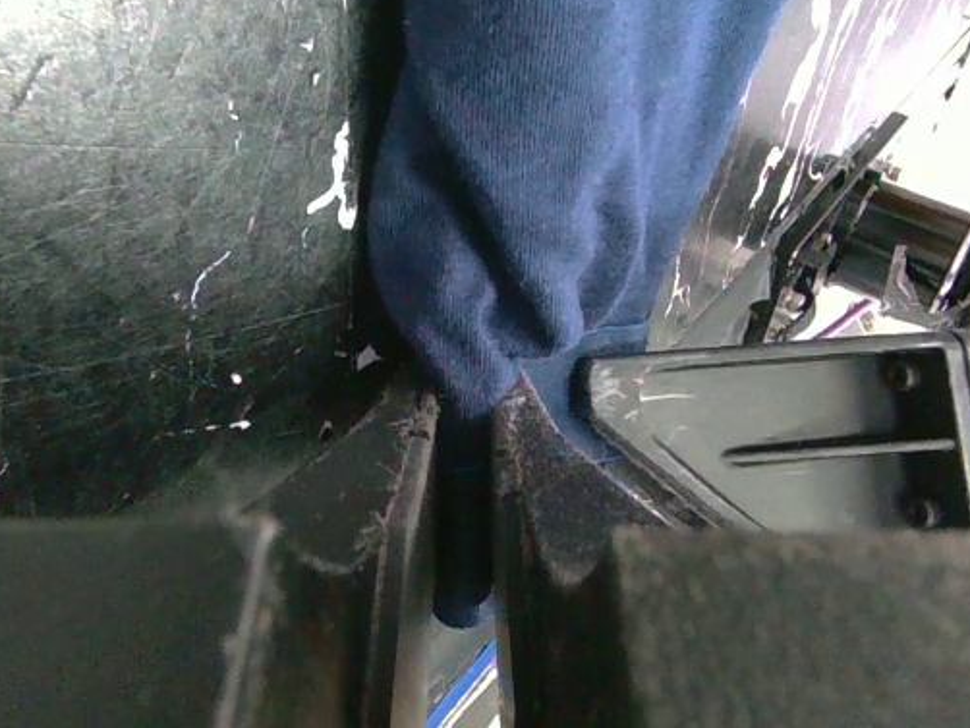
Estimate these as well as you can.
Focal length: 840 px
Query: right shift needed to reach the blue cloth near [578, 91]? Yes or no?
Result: Yes
